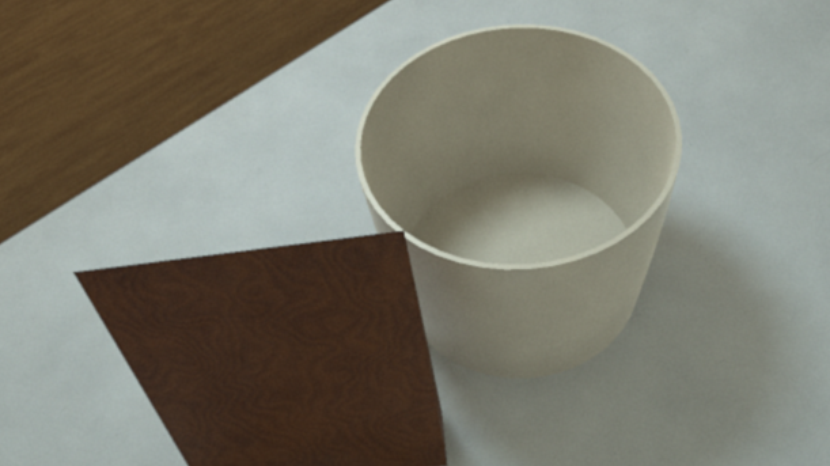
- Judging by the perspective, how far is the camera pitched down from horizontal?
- 54 degrees.
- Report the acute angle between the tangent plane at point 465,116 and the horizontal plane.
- 86 degrees.
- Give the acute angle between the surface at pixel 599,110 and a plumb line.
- 3 degrees.
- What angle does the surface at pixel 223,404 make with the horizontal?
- 80 degrees.
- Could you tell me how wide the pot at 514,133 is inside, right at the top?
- 16 cm.
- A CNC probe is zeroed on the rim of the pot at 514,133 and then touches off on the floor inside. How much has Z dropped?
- 12 cm.
